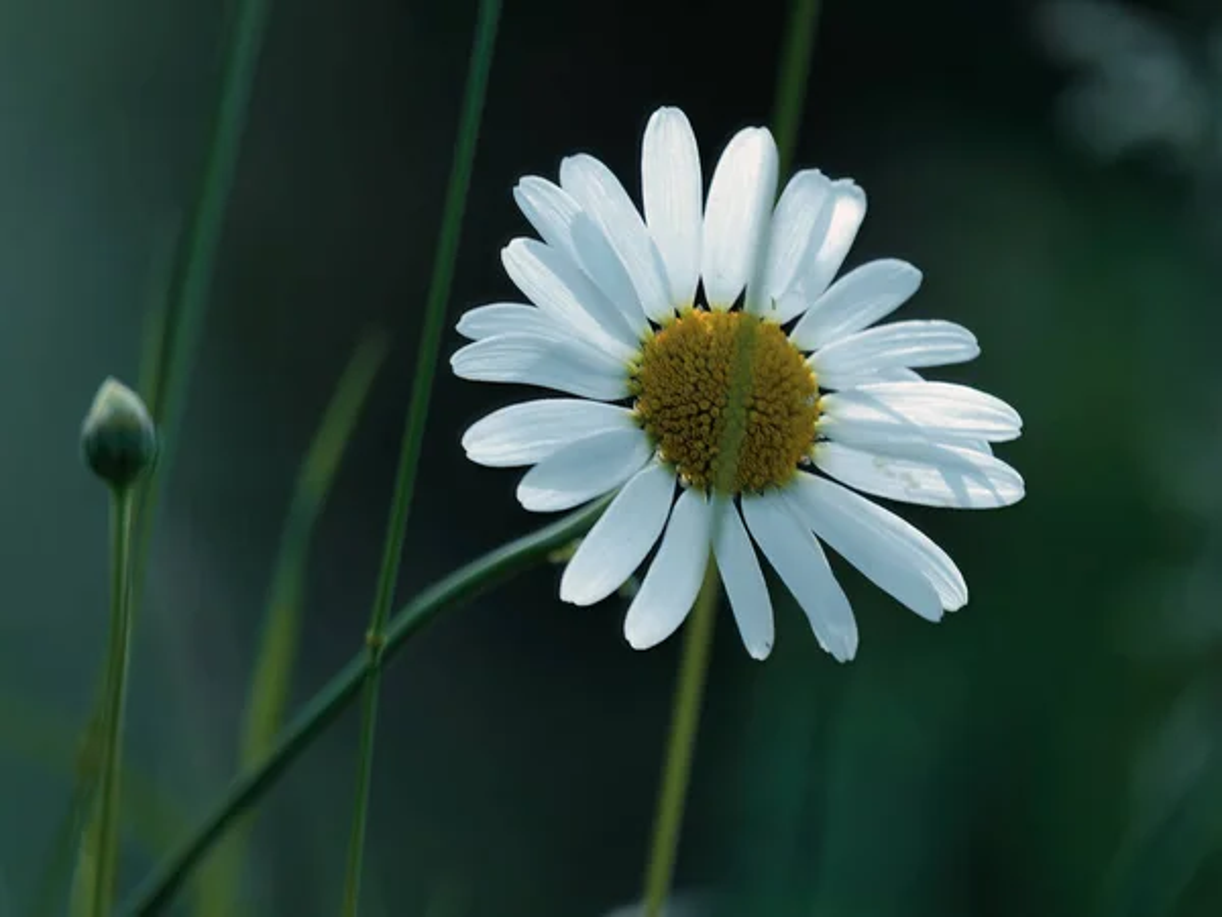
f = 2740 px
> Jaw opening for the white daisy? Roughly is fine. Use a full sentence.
Edge to edge, the white daisy spans 5 centimeters.
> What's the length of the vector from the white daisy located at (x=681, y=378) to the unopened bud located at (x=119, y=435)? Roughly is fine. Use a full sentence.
The estimated distance from the unopened bud located at (x=119, y=435) to the white daisy located at (x=681, y=378) is 5 centimeters.
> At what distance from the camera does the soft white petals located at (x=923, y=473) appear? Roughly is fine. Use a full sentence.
The depth of the soft white petals located at (x=923, y=473) is 22 centimeters.
